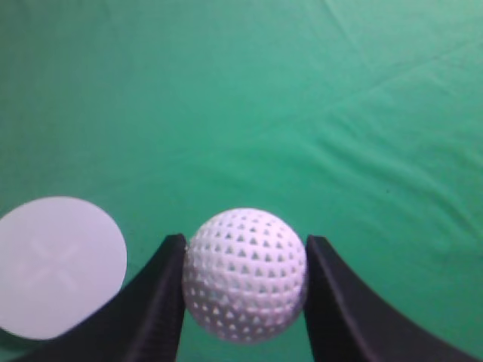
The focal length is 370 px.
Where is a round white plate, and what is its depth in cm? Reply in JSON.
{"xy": [64, 256], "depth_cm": 32.1}
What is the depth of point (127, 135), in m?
0.36
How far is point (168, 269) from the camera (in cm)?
9.3
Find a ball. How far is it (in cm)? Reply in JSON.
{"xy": [245, 264], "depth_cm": 9.9}
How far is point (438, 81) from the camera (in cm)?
39.7
